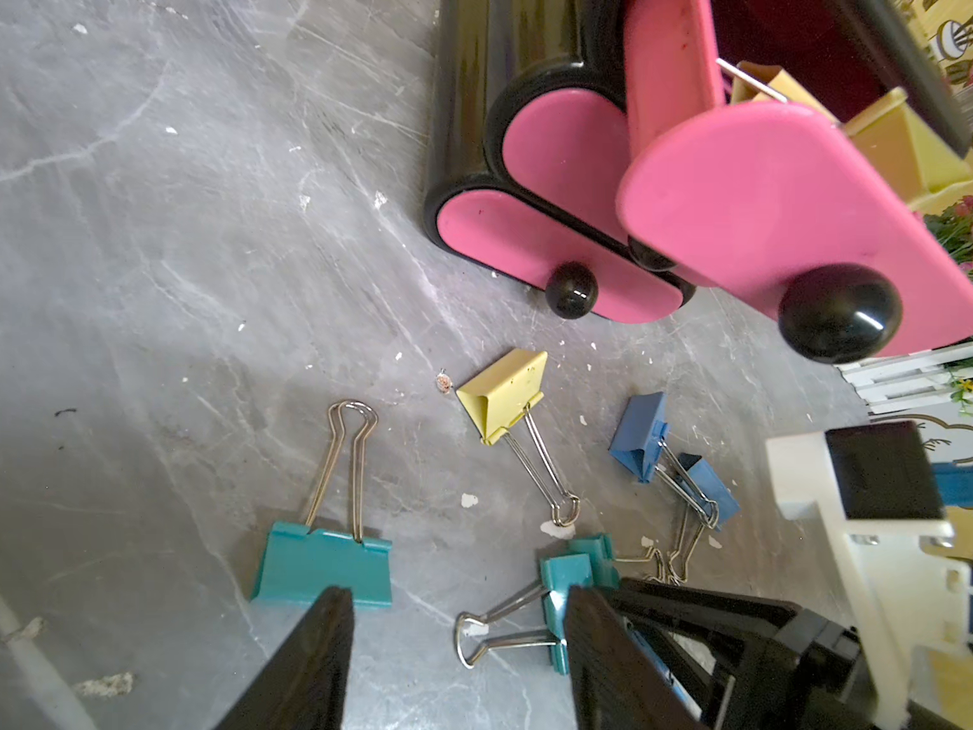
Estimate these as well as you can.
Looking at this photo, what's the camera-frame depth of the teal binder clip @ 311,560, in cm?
It's about 16.5 cm away.
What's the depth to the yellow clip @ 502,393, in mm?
233 mm or so.
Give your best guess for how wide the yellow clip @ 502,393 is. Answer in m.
roughly 0.033 m
